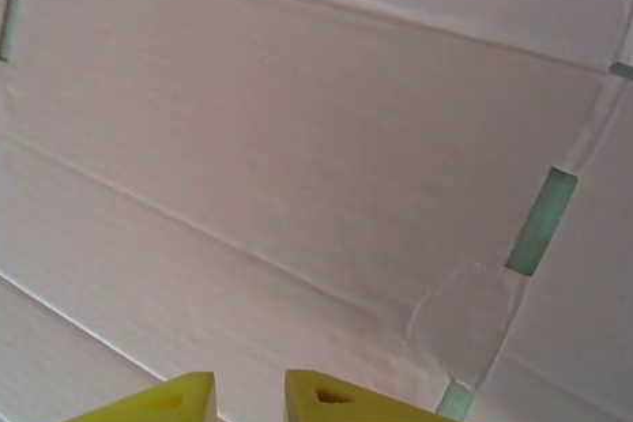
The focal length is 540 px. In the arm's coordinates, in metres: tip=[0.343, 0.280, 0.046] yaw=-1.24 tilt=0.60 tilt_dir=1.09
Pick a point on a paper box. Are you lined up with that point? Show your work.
Paper box: pixel (151, 128)
Going straight down, the gripper lands at: (307, 349)
Gap right in the image ≈ -0.040 m
Gap up in the image ≈ 0.052 m
Image right, in the arm's axes = (cos(yaw), sin(yaw)) = (cos(-1.24), sin(-1.24)) = (0.325, -0.946)
Image up, in the arm's axes = (-sin(yaw), cos(yaw)) = (0.946, 0.325)
Move = gap right × image right + gap up × image up = -0.040 × (0.325, -0.946) + 0.052 × (0.946, 0.325) = (0.036, 0.055) m
New position = tip + move = (0.343, 0.280) + (0.036, 0.055) = (0.379, 0.335) m
Distance to move = √(0.036² + 0.055²) = 0.066 m
Lined up (within 0.02 m)? 0.066 ≥ 0.02, so no
